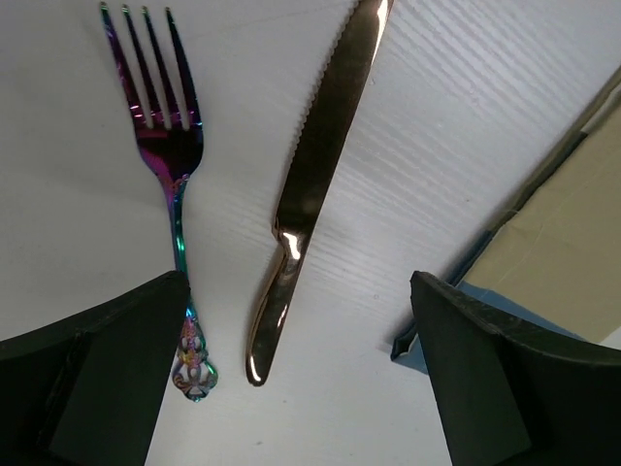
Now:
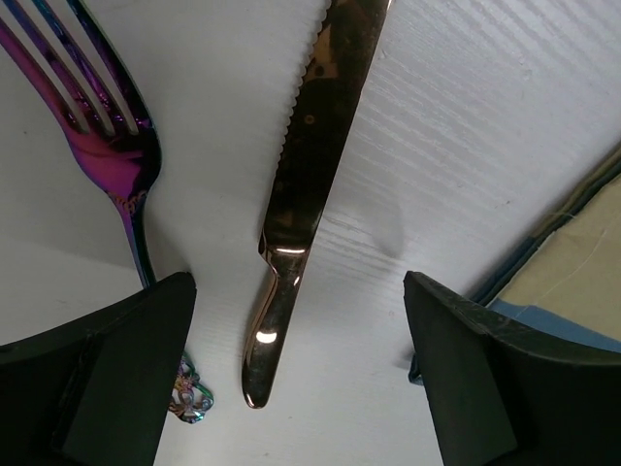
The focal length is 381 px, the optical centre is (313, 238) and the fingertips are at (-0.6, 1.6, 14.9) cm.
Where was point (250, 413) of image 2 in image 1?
[249, 394]
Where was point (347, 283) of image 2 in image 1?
[340, 265]
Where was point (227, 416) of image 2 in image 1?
[228, 396]
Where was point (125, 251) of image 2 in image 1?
[164, 226]
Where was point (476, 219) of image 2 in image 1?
[444, 214]
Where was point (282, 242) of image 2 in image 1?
[291, 224]
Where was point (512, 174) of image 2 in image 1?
[469, 177]
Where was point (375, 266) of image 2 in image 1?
[363, 251]
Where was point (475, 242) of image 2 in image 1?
[444, 233]
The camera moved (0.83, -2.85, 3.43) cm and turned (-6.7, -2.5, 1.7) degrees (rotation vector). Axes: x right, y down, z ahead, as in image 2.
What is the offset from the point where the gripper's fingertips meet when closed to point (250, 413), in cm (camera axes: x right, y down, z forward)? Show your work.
Match in image 1: (249, 394)
Lens distortion: small
Without the rotation = (249, 394) rotated by (6.7, 2.5, -1.7) degrees = (272, 345)
Disparity in y = 345 - 413 = -68 px
Pixels from centre = 345 - 238 = 107 px
Depth = (focal length * move down - pixels from centre * move ahead) / disparity = (381 * (-2.85) - 107 * 3.43) / (-68) = (-1085.85 - 367.01) / (-68) = -1452.86 / (-68) = 21.4 cm
Right of the camera = (x - centre x) * depth / focal length = (250 - 313) * 21.4 / 381 = -3.5 cm
Down from the camera = (y - centre y) * depth / focal length = (413 - 238) * 21.4 / 381 = 9.8 cm
Offset = (right, down, depth) - fingertips = (-3.5, 9.8, 21.4) - (-0.6, 1.6, 14.9) = (-2.9, 8.2, 6.5) cm
Between the fingers? no
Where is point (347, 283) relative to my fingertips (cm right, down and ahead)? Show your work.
Match in image 1: (340, 265)
Lens distortion: small
Without the rotation = (340, 265) rotated by (6.7, 2.5, -1.7) degrees = (357, 219)
Disparity in y = 219 - 283 = -64 px
Pixels from centre = 219 - 238 = -19 px
Depth = (focal length * move down - pixels from centre * move ahead) / disparity = (381 * (-2.85) - (-19) * 3.43) / (-64) = (-1085.85 - (-65.17)) / (-64) = -1020.68 / (-64) = 15.9 cm
Right of the camera = (x - centre x) * depth / focal length = (347 - 313) * 15.9 / 381 = 1.4 cm
Down from the camera = (y - centre y) * depth / focal length = (283 - 238) * 15.9 / 381 = 1.9 cm
Offset = (right, down, depth) - fingertips = (1.4, 1.9, 15.9) - (-0.6, 1.6, 14.9) = (2.0, 0.3, 1.0) cm
Between the fingers? yes
